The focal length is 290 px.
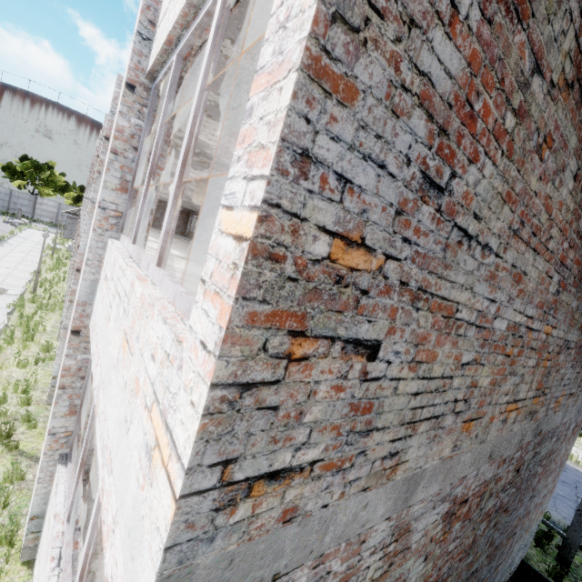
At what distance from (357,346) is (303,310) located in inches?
15.0

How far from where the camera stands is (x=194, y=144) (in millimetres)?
2100

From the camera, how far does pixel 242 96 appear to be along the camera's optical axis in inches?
168

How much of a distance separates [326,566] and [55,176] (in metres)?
62.8

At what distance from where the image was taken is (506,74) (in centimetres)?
136

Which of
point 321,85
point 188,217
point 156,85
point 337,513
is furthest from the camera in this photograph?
point 188,217

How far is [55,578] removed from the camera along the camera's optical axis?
3088 millimetres

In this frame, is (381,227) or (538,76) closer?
(381,227)

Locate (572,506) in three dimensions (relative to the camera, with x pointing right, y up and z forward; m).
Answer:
(10.57, -8.11, 10.93)

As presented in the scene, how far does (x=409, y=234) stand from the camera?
1.26 metres

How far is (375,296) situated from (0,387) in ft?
37.5

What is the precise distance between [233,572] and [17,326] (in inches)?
600

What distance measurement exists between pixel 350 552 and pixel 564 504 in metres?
15.0

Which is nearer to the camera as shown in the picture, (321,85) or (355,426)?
(321,85)

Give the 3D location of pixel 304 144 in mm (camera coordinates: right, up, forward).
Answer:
(39, 433, 858)

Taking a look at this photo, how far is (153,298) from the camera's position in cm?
167

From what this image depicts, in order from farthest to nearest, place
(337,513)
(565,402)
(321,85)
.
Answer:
1. (565,402)
2. (337,513)
3. (321,85)

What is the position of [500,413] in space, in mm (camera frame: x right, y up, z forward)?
(2030, -1185, 2818)

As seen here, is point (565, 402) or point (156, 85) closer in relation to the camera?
point (156, 85)

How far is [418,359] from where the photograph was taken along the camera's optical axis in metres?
1.60

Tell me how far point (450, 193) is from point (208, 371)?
131cm

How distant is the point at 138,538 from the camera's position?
115 cm

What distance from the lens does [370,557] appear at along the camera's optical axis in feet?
6.34
